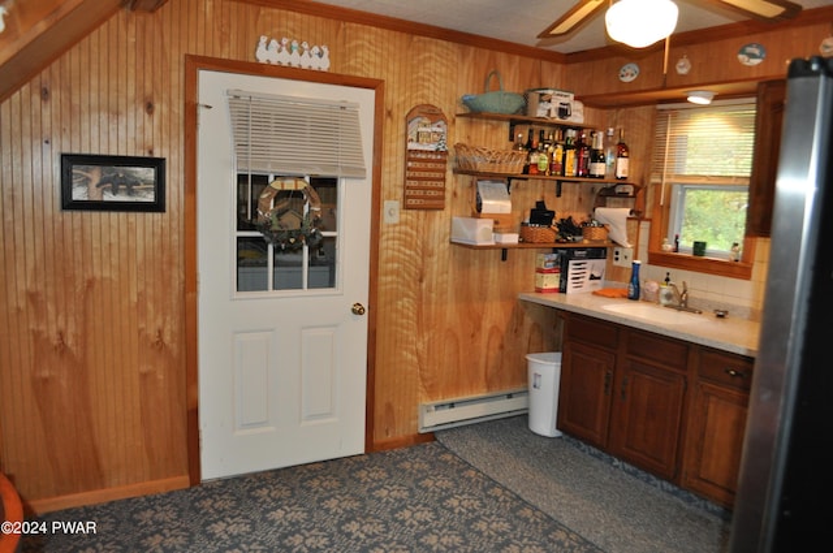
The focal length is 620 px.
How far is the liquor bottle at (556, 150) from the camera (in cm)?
402.3
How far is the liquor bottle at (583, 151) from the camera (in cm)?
410.5
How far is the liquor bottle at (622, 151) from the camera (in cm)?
407.4
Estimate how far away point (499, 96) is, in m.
3.666
